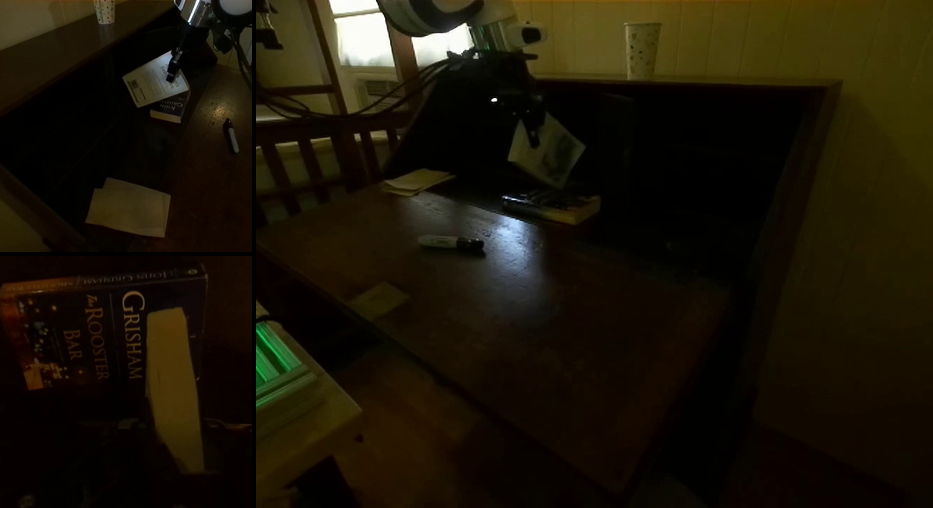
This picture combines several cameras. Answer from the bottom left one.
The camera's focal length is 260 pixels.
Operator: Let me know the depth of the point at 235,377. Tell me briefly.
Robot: The depth is 317 mm.
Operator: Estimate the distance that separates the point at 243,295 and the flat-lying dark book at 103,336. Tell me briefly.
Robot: It's about 146 mm.
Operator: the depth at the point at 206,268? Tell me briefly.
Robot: Around 249 mm.
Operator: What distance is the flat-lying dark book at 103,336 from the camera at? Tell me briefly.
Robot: Somewhere near 256 mm.
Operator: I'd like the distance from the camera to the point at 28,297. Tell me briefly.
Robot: I'd estimate 235 mm.
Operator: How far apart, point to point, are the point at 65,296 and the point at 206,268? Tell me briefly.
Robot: Best guess: 137 mm.
